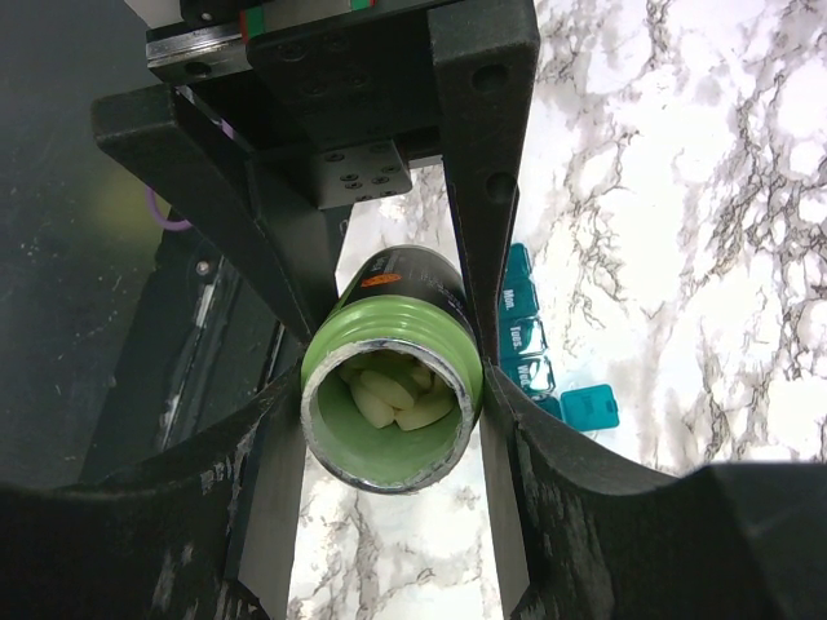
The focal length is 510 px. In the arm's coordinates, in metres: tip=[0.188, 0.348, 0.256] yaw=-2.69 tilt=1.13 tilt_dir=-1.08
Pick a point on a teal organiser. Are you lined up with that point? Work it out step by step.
Teal organiser: at (527, 339)
Spot straight below the gripper: (396, 379)
Offset right in the picture: about 0.068 m
Offset up in the picture: about 0.055 m
Picture right, in the arm's axes = (cos(yaw), sin(yaw)) = (cos(-2.69), sin(-2.69)) = (-0.900, -0.436)
Picture up, in the arm's axes = (-sin(yaw), cos(yaw)) = (0.436, -0.900)
Move = offset right * picture right + offset up * picture up = 0.068 * (-0.900, -0.436) + 0.055 * (0.436, -0.900) = (-0.037, -0.079) m
New position = tip + move = (0.188, 0.348) + (-0.037, -0.079) = (0.151, 0.269) m
Length of the move = sqrt((-0.037)^2 + (-0.079)^2) = 0.087 m
Lined up (within 0.02 m)? 0.087 >= 0.02, so no
